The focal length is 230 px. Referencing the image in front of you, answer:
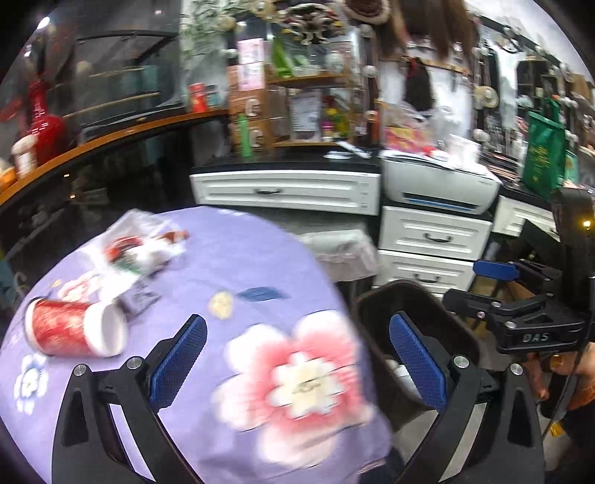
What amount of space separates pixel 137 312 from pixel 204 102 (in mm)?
1063

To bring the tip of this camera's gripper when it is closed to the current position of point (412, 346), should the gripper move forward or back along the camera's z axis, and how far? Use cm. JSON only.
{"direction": "back", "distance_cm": 4.6}

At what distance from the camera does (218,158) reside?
1018mm

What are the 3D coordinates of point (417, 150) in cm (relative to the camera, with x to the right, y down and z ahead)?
(39.2, -32.6, 62.8)

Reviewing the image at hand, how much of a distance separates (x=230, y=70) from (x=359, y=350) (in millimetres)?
1211

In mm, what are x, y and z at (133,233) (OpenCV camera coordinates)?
(-263, -27, 294)

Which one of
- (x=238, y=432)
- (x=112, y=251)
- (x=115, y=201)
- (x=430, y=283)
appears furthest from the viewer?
(x=115, y=201)

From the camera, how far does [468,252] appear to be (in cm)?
68.7

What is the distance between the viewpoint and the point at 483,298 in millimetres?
120

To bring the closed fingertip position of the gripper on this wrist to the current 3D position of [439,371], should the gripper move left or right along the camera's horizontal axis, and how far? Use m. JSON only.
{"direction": "right", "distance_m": 0.050}

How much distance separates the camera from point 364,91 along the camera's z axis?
0.780 metres

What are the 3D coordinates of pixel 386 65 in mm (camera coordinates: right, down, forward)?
(400, -835, 721)

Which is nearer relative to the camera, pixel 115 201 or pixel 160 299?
pixel 160 299

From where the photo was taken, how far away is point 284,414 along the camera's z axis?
0.495ft

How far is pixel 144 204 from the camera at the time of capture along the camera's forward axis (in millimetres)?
1407

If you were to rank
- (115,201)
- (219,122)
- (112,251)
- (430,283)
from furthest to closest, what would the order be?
(115,201), (219,122), (430,283), (112,251)

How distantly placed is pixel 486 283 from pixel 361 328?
901 mm

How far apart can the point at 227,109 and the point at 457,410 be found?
1.354 metres

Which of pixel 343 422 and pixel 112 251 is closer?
pixel 343 422

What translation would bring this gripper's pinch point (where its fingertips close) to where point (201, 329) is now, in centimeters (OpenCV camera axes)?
(-4.9, 0.6, -2.7)

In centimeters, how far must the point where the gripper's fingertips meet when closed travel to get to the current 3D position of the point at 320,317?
11.7

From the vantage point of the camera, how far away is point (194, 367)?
0.620 ft

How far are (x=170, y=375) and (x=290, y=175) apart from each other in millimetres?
767

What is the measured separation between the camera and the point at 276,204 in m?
0.855

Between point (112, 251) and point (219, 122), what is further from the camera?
point (219, 122)

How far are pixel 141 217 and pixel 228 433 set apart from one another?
1.076ft

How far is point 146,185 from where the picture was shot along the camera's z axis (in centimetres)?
136.5
